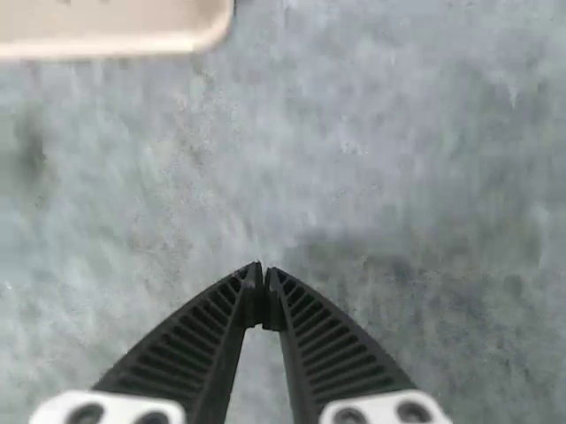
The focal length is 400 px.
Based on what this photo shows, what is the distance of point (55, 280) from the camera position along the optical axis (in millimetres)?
165

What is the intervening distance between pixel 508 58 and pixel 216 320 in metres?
0.156

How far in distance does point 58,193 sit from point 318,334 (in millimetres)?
138

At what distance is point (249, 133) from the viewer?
0.568ft

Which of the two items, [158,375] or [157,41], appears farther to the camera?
[157,41]

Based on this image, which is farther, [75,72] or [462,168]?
[75,72]

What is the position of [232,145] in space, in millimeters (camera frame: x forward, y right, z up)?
(173, -26, 29)

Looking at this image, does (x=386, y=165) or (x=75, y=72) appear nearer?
(x=386, y=165)

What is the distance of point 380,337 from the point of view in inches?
5.67

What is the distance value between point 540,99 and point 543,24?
3.7 centimetres

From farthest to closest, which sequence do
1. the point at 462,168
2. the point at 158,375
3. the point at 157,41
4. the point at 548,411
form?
1. the point at 157,41
2. the point at 462,168
3. the point at 548,411
4. the point at 158,375

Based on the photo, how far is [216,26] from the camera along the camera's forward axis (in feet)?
0.598

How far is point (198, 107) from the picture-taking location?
7.05 inches

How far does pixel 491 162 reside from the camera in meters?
0.156

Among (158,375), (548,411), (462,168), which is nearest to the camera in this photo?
(158,375)

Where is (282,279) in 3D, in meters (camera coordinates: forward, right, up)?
(0.127, -0.003, -0.022)

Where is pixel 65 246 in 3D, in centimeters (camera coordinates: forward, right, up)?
(16.8, -9.5, -1.4)

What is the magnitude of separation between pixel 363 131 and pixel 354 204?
32 mm

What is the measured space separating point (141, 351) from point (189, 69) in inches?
5.41

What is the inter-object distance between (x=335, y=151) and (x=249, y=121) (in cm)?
4.0

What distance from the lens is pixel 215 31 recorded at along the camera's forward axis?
0.184m

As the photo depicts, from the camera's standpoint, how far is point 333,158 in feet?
0.543

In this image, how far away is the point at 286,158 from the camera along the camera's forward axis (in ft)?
0.551
